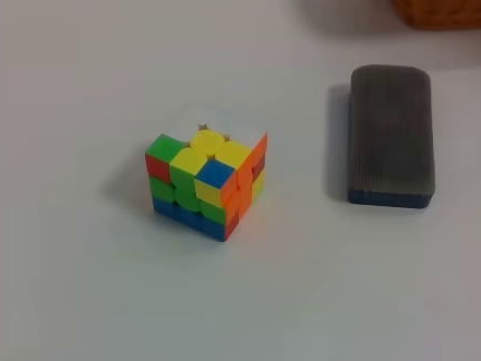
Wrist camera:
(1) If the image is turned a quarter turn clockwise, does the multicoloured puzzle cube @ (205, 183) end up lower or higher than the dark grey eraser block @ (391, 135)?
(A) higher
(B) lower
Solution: A
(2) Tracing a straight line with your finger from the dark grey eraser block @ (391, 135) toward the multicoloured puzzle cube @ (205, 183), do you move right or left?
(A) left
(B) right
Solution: A
